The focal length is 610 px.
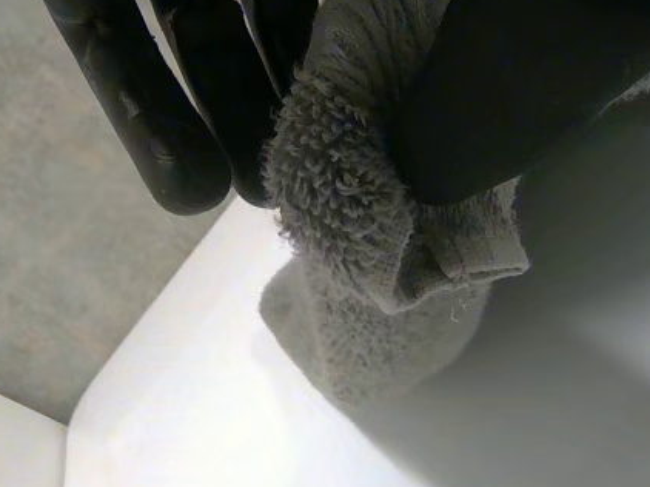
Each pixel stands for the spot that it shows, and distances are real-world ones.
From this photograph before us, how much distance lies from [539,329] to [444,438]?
6.1cm

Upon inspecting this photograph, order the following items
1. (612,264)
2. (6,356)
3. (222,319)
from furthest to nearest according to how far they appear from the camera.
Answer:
(6,356) > (222,319) > (612,264)

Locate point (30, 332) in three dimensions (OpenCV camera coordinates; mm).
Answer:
(-312, 93, 659)

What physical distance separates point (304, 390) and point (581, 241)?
182mm

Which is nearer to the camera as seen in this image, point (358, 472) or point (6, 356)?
point (358, 472)

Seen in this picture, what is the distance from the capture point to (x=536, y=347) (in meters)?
0.25

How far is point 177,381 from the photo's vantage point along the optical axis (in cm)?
50.9

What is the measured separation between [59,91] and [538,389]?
0.55 m

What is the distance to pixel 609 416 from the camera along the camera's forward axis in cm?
20.8

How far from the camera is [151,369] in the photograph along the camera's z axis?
22.54 inches

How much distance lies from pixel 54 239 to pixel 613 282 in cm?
56.8

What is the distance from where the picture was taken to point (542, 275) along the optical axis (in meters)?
0.27

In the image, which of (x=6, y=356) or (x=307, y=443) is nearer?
(x=307, y=443)

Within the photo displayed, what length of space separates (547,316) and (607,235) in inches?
1.71

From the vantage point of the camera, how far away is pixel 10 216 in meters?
0.62

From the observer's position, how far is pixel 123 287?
681mm

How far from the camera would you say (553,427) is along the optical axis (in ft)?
0.73

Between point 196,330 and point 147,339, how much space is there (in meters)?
0.11

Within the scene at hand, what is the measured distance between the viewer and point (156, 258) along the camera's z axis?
684mm

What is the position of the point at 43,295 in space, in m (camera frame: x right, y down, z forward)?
(-0.296, 0.054, 0.654)

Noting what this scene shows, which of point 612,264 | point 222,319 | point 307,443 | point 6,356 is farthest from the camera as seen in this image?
point 6,356

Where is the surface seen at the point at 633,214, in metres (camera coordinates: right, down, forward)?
(0.129, -0.012, 0.246)

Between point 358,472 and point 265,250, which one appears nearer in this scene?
point 358,472
